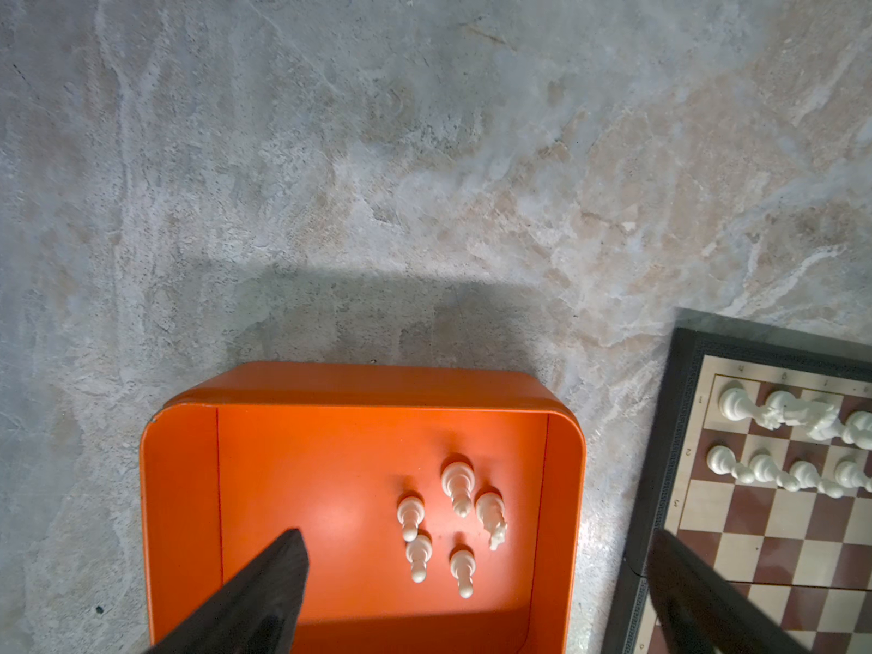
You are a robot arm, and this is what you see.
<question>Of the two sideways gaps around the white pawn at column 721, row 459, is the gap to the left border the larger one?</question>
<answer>Yes.</answer>
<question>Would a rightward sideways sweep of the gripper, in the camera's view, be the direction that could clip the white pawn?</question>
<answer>Yes.</answer>
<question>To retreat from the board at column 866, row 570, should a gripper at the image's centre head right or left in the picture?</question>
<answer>Left.</answer>
